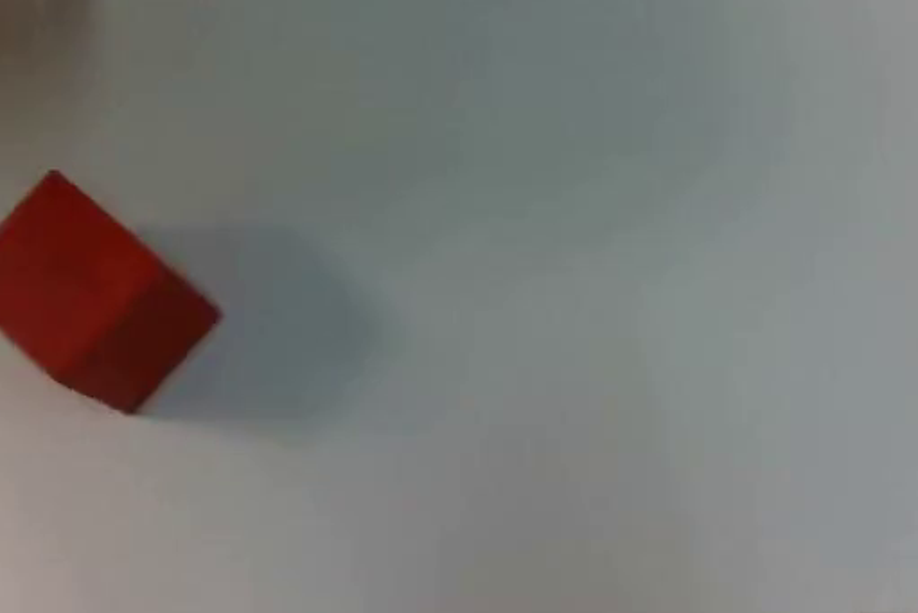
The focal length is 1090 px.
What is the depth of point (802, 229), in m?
0.355
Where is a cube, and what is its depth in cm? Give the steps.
Position in the image: (61, 277)
Endpoints: (2, 225), (169, 373)
Size in the image = √((169 − 2)² + (373 − 225)²) = 223 px
Real size ≈ 6.9 cm
Depth = focal length × real size / size in the image = 1090 × 6.9 / 223 = 33.7 cm
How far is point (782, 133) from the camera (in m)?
0.365
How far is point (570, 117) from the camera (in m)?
0.378
